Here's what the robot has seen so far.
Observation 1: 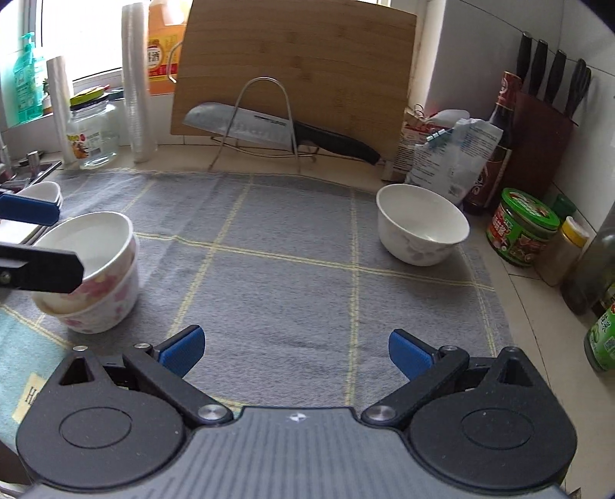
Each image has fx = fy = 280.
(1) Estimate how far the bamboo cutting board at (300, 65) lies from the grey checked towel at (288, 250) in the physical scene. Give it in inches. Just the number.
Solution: 10.6
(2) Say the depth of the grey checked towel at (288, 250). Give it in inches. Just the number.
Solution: 11.8
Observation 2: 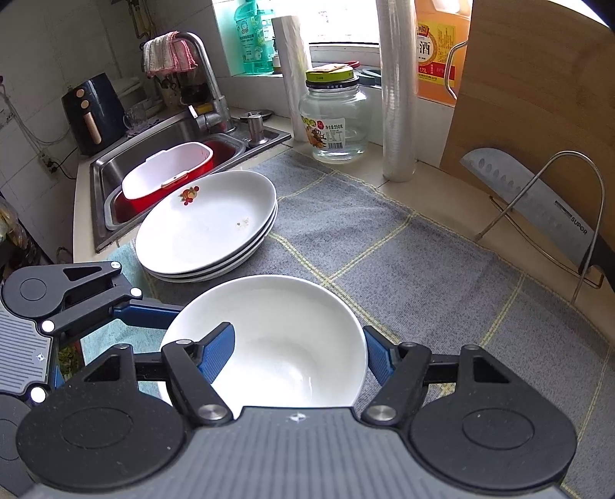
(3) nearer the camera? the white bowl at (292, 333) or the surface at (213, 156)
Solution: white bowl at (292, 333)
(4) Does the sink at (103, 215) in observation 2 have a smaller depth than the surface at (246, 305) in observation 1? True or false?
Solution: false
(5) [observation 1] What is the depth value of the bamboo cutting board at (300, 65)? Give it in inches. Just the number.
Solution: 13.3
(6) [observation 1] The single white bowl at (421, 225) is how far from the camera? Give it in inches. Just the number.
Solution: 13.0
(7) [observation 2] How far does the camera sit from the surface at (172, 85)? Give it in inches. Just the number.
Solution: 34.5
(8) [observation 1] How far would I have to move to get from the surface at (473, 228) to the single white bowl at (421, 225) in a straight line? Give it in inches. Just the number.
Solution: 4.8
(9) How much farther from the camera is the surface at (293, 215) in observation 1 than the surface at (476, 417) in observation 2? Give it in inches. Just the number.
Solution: 11.6
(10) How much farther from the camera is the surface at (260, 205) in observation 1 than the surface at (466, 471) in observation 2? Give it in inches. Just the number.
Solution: 12.6
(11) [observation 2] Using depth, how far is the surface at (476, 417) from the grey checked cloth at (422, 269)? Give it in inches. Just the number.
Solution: 9.4
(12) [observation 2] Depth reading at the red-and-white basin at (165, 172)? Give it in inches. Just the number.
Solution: 24.3
